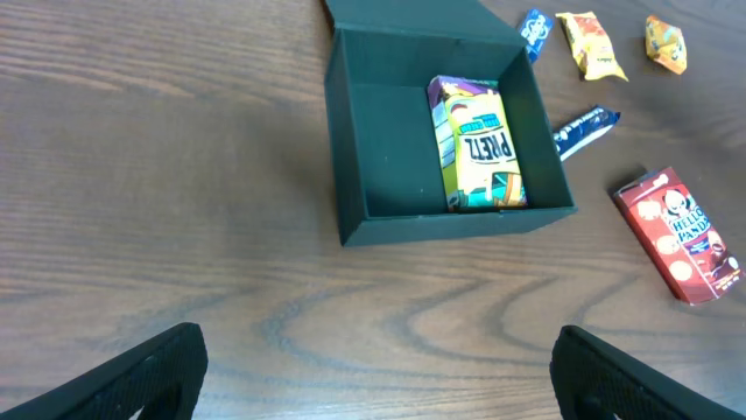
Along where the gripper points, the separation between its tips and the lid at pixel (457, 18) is 37.9 cm.
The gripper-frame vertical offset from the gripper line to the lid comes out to 8.0 cm up.
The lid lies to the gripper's right.
